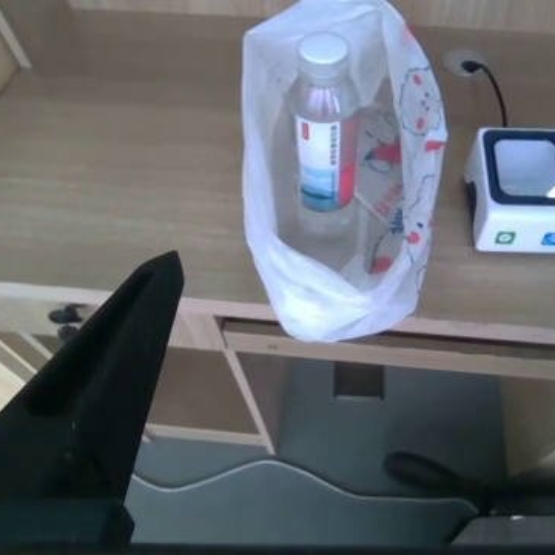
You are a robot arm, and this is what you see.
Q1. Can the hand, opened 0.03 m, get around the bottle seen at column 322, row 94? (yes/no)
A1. No.

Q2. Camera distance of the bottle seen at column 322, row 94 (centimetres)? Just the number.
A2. 37.2

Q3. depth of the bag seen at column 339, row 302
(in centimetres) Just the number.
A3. 39.7

